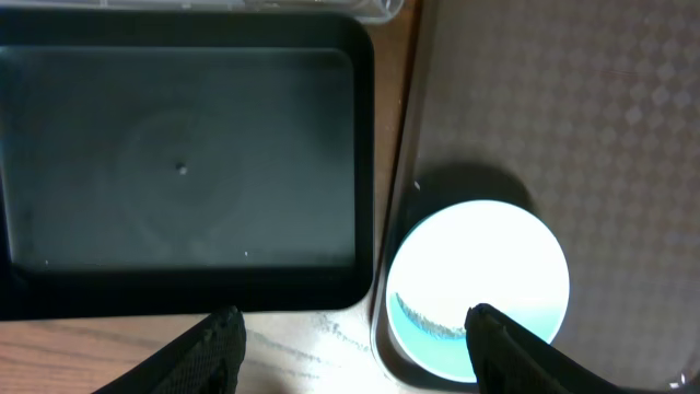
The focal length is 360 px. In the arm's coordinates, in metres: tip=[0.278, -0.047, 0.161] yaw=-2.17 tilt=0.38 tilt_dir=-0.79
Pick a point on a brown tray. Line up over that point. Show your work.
Brown tray: at (552, 126)
Where the gripper would land: (334, 224)
Error right in the image ≈ 0.164 m
Error up in the image ≈ 0.075 m
Image right, in the arm's axes = (cos(yaw), sin(yaw)) = (cos(-2.17), sin(-2.17)) = (-0.564, -0.826)
Image up, in the arm's axes = (-sin(yaw), cos(yaw)) = (0.826, -0.564)
Move = error right × image right + error up × image up = 0.164 × (-0.564, -0.826) + 0.075 × (0.826, -0.564) = (-0.031, -0.178) m
New position = tip + move = (0.278, -0.047) + (-0.031, -0.178) = (0.247, -0.225) m
Length of the move = √((-0.031)² + (-0.178)²) = 0.181 m
Lined up to begin with (within 0.02 m)? 0.181 ≥ 0.02, so no
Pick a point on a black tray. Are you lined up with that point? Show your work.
Black tray: at (188, 118)
Where the gripper would land: (334, 224)
Error right in the image ≈ -0.104 m
Error up in the image ≈ 0.076 m
Image right, in the arm's axes = (cos(yaw), sin(yaw)) = (cos(-2.17), sin(-2.17)) = (-0.564, -0.826)
Image up, in the arm's axes = (-sin(yaw), cos(yaw)) = (0.826, -0.564)
Move = error right × image right + error up × image up = -0.104 × (-0.564, -0.826) + 0.076 × (0.826, -0.564) = (0.121, 0.043) m
New position = tip + move = (0.278, -0.047) + (0.121, 0.043) = (0.399, -0.004) m
Length of the move = √(0.121² + 0.043²) = 0.128 m
Lined up (within 0.02 m)? 0.128 ≥ 0.02, so no
